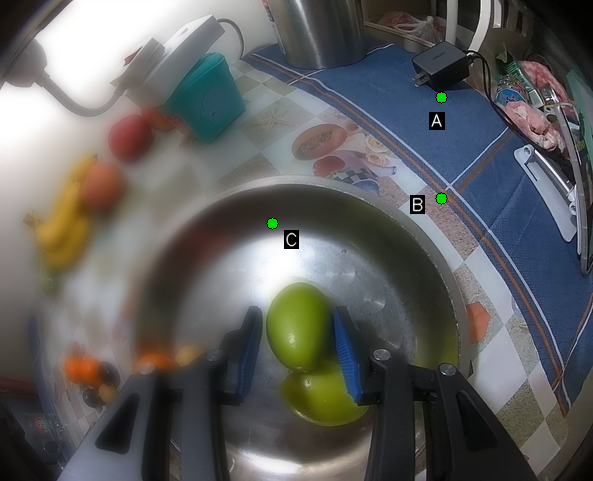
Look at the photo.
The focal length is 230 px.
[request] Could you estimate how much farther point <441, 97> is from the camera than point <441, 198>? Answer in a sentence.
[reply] Depth-wise, point <441, 97> exceeds point <441, 198> by 1.1 inches.
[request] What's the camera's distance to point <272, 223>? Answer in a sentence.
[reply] Point <272, 223> appears at a camera distance of 6.4 inches.
